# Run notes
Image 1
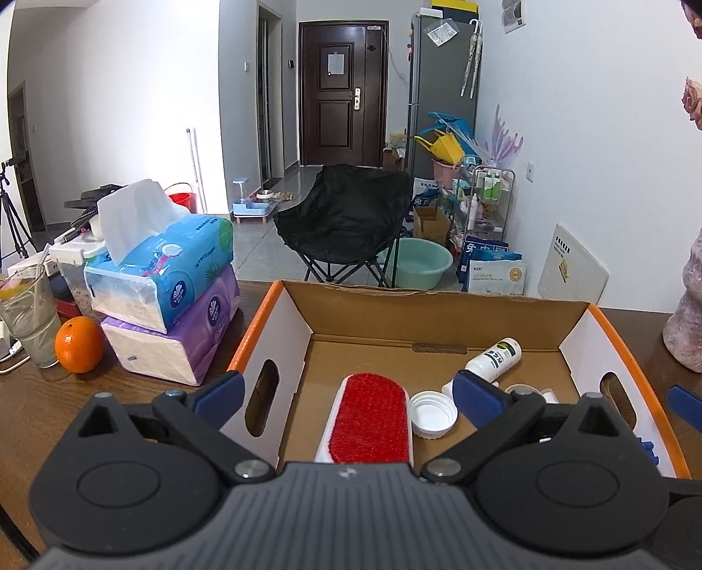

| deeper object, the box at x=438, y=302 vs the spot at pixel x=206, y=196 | The spot at pixel x=206, y=196. |
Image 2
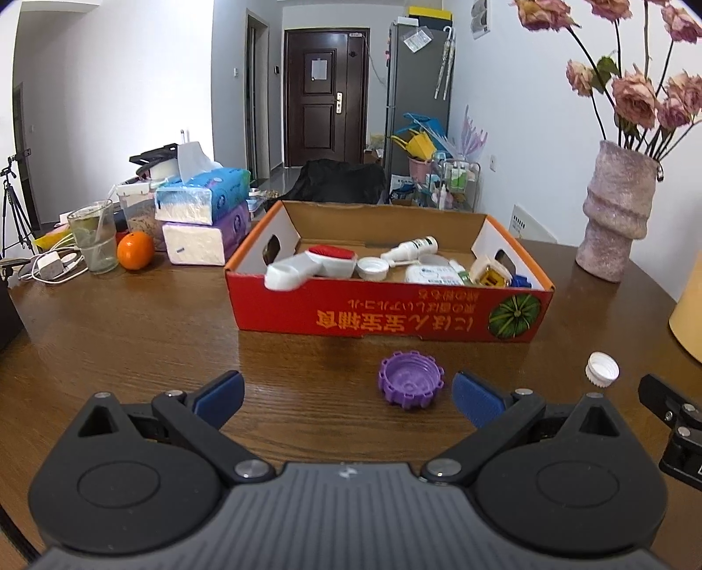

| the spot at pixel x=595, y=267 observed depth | 46.5cm. |
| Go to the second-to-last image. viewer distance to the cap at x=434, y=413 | 24.1cm. |
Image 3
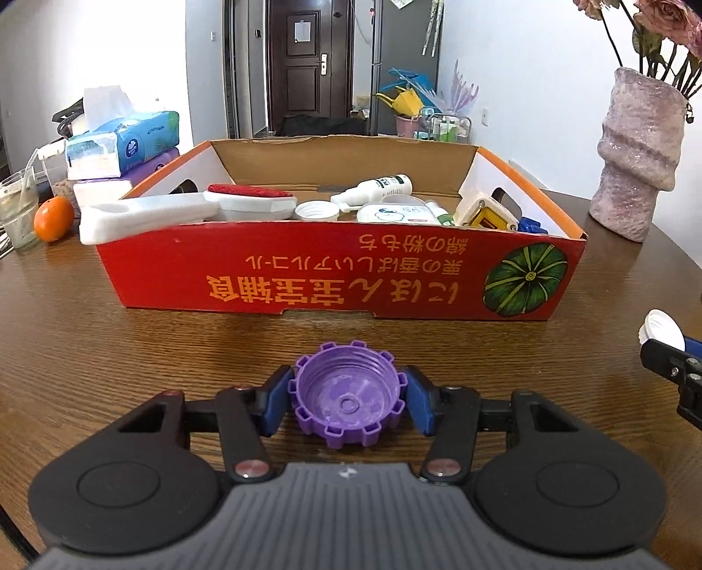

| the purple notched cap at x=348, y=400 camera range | 14.4cm. |
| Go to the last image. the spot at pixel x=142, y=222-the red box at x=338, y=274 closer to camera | The spot at pixel x=142, y=222. |
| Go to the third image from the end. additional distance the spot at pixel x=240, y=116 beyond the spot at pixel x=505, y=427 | 235.3cm. |
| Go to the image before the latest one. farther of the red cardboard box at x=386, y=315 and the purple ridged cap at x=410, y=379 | The red cardboard box. |
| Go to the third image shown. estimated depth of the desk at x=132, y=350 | 17.8cm. |
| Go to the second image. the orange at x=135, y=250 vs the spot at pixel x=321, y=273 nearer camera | The spot at pixel x=321, y=273. |
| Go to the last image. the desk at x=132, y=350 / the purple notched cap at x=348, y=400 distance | 14.6cm. |
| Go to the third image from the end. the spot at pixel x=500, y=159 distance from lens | 178.5cm. |
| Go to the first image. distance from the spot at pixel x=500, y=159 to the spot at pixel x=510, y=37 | 84.2cm. |
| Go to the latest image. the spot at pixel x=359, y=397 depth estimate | 14.5cm. |
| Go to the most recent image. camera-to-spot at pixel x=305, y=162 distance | 35.8cm. |
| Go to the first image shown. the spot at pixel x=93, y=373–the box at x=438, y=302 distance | 37.3cm. |
